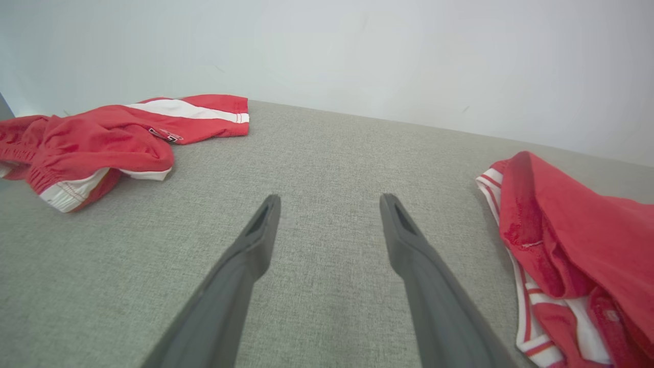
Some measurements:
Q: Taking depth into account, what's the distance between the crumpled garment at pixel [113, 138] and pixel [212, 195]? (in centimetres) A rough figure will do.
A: 10
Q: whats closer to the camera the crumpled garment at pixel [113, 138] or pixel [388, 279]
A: pixel [388, 279]
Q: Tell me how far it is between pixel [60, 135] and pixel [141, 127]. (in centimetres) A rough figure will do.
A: 7
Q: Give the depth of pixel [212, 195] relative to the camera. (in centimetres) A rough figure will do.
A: 22
